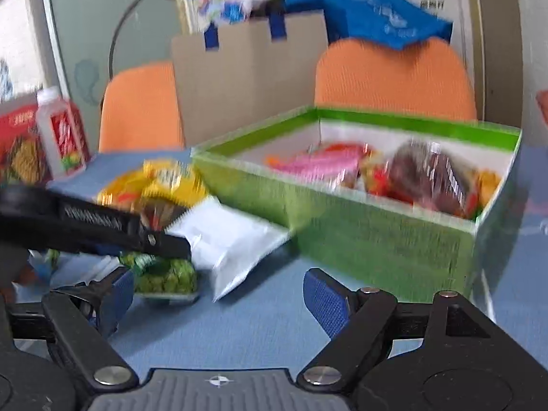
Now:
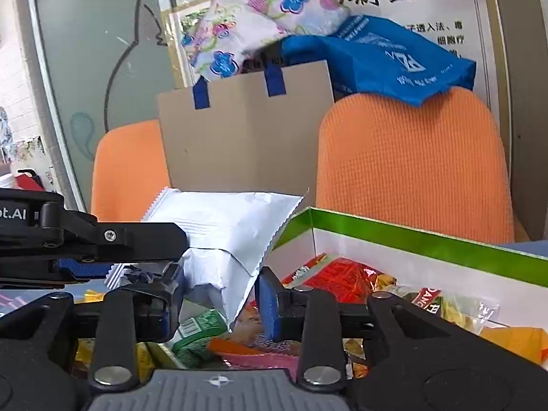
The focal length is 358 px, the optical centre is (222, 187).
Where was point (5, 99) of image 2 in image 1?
[6, 51]
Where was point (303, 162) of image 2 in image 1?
[300, 98]
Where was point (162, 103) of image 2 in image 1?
[175, 45]
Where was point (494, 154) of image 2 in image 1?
[464, 94]
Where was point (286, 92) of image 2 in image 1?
[287, 36]
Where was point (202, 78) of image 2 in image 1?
[212, 23]
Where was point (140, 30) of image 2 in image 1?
out of view
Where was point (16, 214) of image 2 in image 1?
moved
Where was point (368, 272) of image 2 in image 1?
[364, 148]
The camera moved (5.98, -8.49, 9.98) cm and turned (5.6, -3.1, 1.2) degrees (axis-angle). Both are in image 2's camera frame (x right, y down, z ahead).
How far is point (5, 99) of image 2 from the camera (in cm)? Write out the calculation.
In image 1: (6, 51)
Lens distortion: too large to triangulate
Depth by eye ≈ 156.9 cm
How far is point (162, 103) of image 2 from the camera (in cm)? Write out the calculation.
In image 1: (175, 45)
Lens distortion: too large to triangulate
Depth by eye ≈ 82.1 cm
